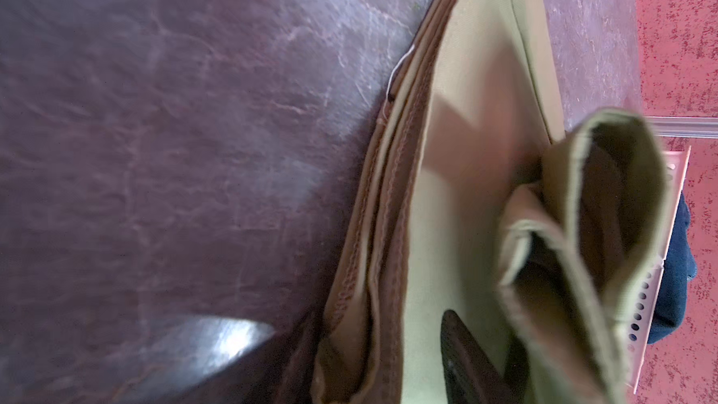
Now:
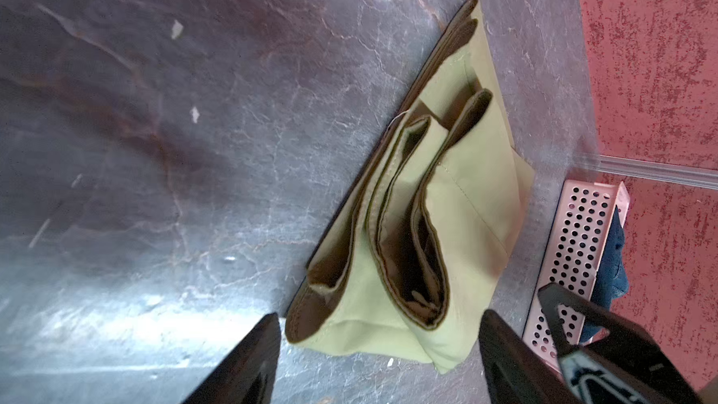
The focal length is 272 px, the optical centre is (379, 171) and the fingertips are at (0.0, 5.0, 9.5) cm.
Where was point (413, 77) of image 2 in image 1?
[420, 13]
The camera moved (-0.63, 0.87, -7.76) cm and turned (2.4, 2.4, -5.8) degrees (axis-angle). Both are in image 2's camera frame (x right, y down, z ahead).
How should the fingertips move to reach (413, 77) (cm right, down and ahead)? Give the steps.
Match in image 1: (420, 13)
Lens distortion: small
Without the rotation = (420, 13) rotated by (-2.4, -2.4, 5.8) degrees = (422, 33)
Shift in y = 33 - 77 = -44 px
Pixels from centre = 33 - 171 = -138 px
Depth = (focal length × move down - pixels from centre × move ahead) / shift = (272 × 0.87 - (-138) × (-7.76)) / (-44) = (236.64 - 1070.88) / (-44) = -834.24 / (-44) = 19.0 cm
Right of the camera ≈ 2.4 cm
Down from the camera ≈ -6.1 cm
Offset = (right, down, depth) - fingertips = (2.4, -6.1, 19.0) - (0.0, 5.0, 9.5) = (2.4, -11.1, 9.5) cm
Between the fingers? no
